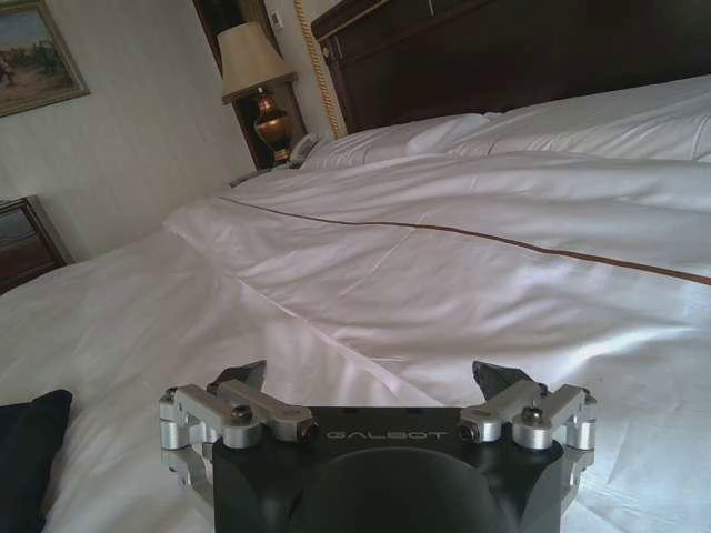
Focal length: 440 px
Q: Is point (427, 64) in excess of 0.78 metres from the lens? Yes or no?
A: yes
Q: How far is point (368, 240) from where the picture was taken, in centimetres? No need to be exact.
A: 59 centimetres
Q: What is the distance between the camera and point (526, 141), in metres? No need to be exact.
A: 0.84 metres
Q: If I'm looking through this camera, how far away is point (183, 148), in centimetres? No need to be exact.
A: 340 centimetres
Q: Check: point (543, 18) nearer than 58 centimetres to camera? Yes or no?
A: no
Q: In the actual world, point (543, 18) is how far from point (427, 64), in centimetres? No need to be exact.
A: 47 centimetres
